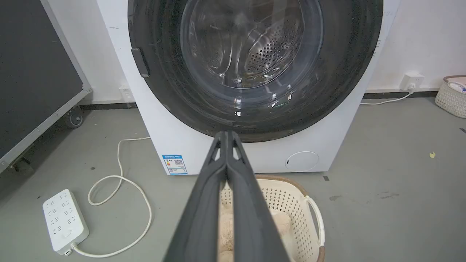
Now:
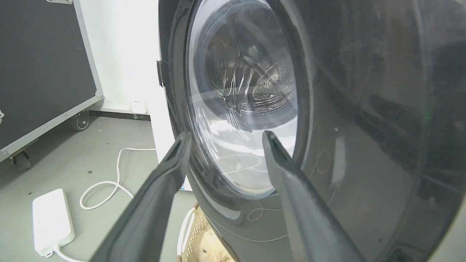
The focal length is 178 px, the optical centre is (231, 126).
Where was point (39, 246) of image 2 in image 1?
[57, 246]
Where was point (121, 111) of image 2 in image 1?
[113, 102]
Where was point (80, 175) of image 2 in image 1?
[83, 172]
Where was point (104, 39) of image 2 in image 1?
[77, 27]
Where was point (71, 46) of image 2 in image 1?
[44, 40]
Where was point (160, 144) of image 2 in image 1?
[154, 134]
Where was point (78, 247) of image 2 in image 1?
[95, 242]
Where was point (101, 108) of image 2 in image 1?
[92, 101]
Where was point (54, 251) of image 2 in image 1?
[72, 249]
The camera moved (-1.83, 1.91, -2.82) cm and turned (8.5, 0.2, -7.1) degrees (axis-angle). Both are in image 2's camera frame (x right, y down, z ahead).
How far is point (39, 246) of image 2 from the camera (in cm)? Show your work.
In image 1: (57, 246)
Lens distortion: too large to triangulate
Estimated depth: about 47.1 cm
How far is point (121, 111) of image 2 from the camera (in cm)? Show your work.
In image 1: (113, 102)
Lens distortion: small
Corrected for the turn = (113, 102) rotated by (-8.5, -0.2, 7.1) degrees = (116, 114)
Shift in x = 116 - 121 = -5 px, too small to triangulate
Estimated depth: about 116.9 cm
